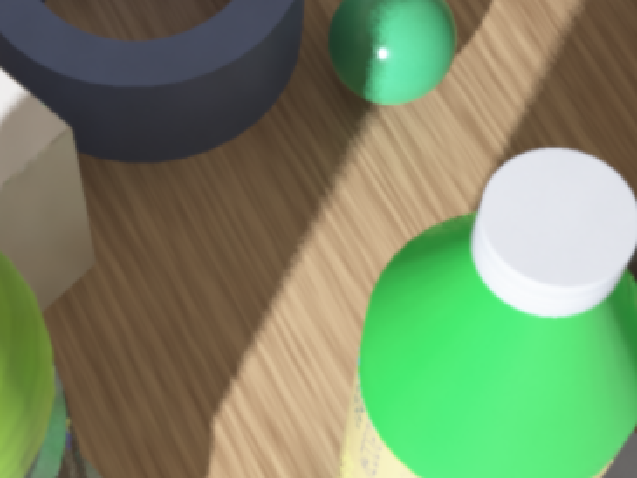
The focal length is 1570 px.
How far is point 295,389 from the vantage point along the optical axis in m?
0.494

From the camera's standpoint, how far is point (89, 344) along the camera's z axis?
1.631 feet

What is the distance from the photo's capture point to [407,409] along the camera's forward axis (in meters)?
0.343

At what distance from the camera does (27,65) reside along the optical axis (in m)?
0.495

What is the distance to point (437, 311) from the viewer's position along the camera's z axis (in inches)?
13.04
